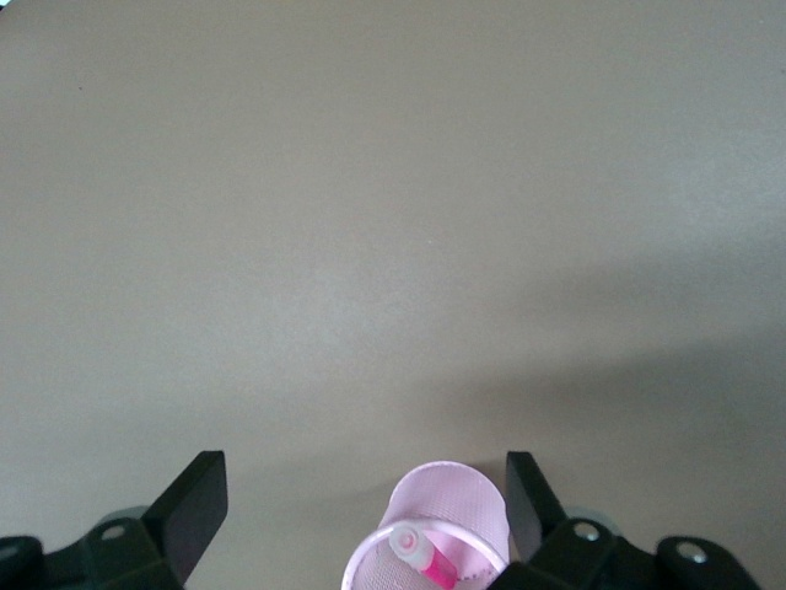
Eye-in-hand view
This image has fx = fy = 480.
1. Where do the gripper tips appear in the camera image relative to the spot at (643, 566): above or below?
above
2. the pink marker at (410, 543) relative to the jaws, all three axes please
1.8 cm right, 7.3 cm down, 7.9 cm forward
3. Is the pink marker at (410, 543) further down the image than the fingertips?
yes
